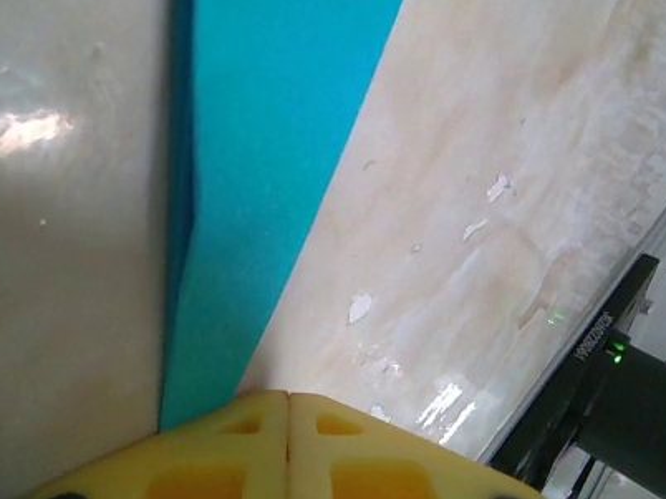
> Which direction and how far sideways to align the fingertips with the small white fleck seen at (363, 300) in inches?
Right 0.5 in.
> How far ahead of the fingertips is the small white fleck seen at (363, 300), measured along the gripper's pointing direction in inches?
0.8 in.
